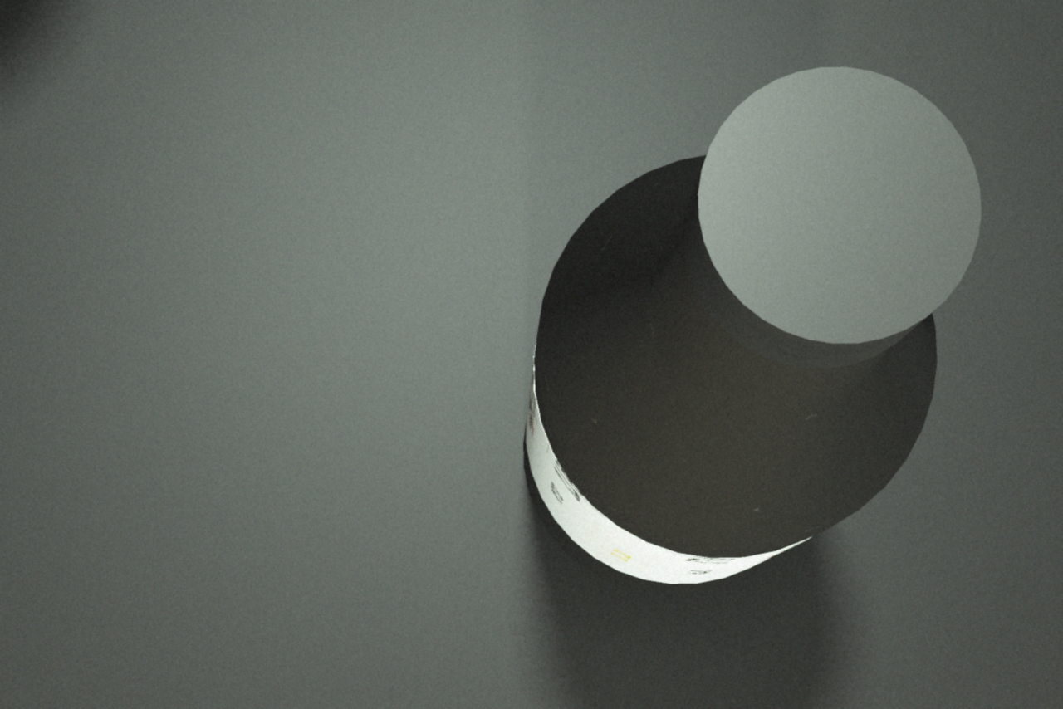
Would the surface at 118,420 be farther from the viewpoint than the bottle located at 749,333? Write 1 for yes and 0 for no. 1
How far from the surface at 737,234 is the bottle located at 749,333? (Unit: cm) 1.3 centimetres
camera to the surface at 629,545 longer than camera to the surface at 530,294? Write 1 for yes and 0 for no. 0
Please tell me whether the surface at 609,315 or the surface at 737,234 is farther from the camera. the surface at 609,315
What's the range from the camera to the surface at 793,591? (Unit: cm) 44.4 centimetres
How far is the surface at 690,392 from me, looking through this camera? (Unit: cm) 27.2 centimetres
